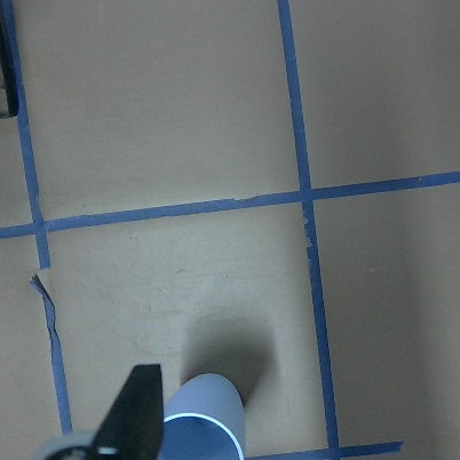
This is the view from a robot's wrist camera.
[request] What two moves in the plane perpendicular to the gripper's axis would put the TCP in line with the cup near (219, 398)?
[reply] 2.5 in to the left, 5.6 in down
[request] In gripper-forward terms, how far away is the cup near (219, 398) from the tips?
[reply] about 9.9 in
